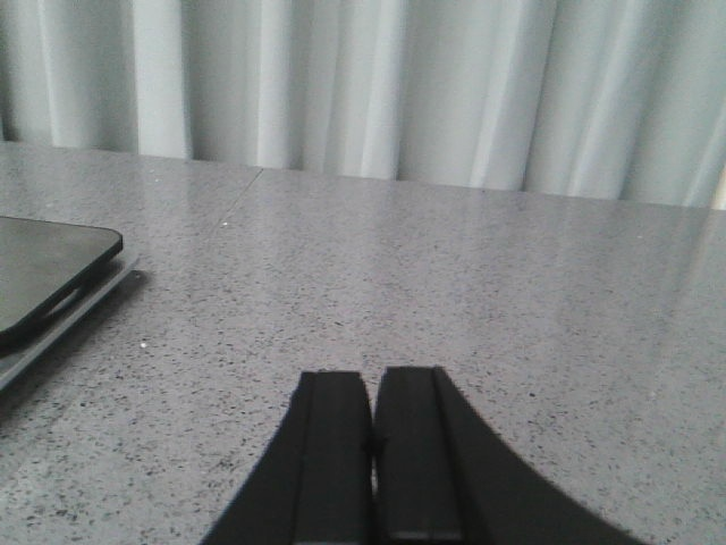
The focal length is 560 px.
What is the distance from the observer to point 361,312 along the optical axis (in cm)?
39.1

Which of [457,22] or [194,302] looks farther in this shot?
[457,22]

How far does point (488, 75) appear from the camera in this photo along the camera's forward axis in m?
0.675

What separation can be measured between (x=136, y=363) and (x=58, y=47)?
529mm

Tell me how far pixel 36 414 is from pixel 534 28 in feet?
1.993

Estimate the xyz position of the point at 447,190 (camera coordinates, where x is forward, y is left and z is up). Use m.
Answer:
(0.704, -0.111, 0.087)

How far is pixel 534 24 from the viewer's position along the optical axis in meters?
0.633

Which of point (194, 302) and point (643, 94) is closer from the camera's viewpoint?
point (194, 302)

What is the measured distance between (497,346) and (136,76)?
57.2 cm

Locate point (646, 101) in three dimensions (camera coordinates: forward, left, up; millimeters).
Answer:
(671, -341, 188)

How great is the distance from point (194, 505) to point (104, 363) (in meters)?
0.119

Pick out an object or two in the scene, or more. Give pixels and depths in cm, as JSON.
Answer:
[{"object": "scale", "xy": [47, 279], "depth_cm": 31.8}]

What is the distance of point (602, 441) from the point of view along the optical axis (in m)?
0.290

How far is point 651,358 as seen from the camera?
369 millimetres

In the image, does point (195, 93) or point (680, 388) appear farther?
point (195, 93)

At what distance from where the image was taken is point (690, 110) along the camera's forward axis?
0.673 meters

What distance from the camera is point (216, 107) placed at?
72.9cm

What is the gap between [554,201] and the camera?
0.698 m
